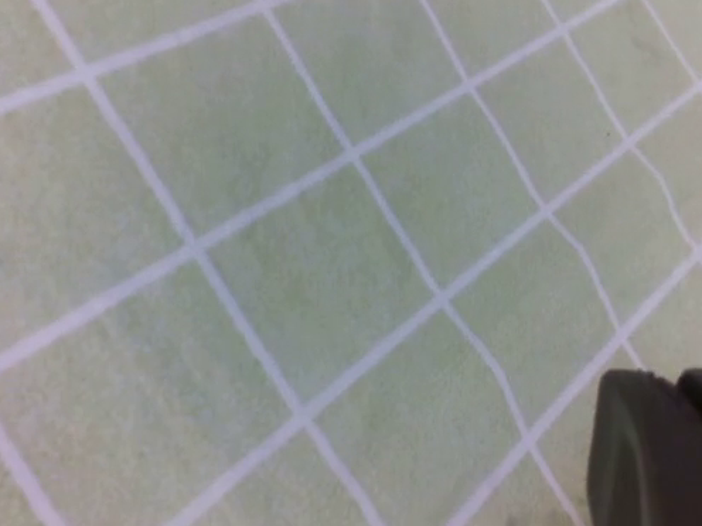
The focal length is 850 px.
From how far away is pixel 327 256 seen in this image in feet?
0.600

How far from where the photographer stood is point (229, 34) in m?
0.186

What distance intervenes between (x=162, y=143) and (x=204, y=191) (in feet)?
0.041

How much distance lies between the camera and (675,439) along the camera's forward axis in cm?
9.6

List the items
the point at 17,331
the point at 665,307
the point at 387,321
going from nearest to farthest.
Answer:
the point at 17,331, the point at 387,321, the point at 665,307

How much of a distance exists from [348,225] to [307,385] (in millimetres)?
38

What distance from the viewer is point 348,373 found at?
17.6 centimetres

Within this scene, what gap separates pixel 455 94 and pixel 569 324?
0.066 metres

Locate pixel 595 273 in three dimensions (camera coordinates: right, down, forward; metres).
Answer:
(0.065, 0.003, 0.229)

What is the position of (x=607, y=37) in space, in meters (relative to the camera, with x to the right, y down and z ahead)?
(0.079, -0.069, 0.264)

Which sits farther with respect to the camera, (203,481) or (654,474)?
(203,481)

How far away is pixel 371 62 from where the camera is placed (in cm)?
20.6

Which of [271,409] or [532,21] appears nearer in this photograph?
[271,409]

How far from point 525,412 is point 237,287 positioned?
0.077 m

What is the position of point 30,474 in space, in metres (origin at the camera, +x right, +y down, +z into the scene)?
(-0.051, 0.034, 0.138)

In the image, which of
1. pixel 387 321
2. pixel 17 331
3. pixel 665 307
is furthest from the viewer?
pixel 665 307

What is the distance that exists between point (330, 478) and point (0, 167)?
0.084 metres

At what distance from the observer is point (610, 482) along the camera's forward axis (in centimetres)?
10.4

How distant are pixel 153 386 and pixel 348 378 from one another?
4.2 cm

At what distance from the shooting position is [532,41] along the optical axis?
0.243 metres

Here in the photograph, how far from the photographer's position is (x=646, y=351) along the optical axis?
0.232 metres

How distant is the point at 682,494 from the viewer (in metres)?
0.083

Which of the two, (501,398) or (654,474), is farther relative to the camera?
(501,398)
